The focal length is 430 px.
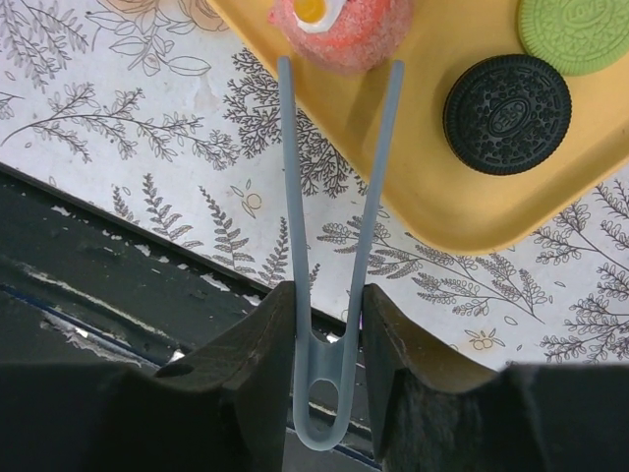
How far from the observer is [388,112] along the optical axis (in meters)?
0.151

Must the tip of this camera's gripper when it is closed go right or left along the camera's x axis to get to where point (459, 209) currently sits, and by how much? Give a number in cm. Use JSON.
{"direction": "right", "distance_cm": 5.8}

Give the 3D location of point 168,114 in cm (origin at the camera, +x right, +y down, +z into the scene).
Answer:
(-6.9, -5.8, 20.4)

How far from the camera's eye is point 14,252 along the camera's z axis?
9.57 inches

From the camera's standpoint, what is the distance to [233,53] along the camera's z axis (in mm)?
191

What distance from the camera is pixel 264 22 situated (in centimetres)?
18.2

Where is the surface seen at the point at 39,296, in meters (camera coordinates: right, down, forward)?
(-0.157, 0.035, 0.247)

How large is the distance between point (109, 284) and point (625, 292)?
0.255 metres

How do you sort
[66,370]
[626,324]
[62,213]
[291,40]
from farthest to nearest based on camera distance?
1. [62,213]
2. [626,324]
3. [291,40]
4. [66,370]

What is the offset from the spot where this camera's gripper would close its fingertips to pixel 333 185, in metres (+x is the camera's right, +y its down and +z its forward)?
(0.004, -0.043, 0.047)

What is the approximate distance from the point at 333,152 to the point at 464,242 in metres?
0.070

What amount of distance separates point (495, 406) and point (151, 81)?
8.24 inches

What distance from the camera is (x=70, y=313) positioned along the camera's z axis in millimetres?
245

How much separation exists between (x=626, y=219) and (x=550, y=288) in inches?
1.65

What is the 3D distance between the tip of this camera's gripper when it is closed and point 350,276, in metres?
0.058

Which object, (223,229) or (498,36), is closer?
(498,36)

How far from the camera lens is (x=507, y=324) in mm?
195

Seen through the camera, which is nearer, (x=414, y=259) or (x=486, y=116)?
(x=486, y=116)

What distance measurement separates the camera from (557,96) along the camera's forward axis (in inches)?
6.07

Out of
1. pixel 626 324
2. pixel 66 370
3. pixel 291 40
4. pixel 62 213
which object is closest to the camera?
pixel 66 370

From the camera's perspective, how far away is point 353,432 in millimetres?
225

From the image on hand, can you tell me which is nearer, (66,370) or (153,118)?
(66,370)

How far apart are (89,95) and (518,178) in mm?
203

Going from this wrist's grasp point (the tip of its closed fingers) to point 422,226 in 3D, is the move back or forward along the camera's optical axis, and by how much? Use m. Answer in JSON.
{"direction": "forward", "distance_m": 0.033}

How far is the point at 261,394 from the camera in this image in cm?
7.6

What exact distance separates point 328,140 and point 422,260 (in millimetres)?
70

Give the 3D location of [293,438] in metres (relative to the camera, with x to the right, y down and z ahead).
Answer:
(-0.011, 0.109, 0.228)
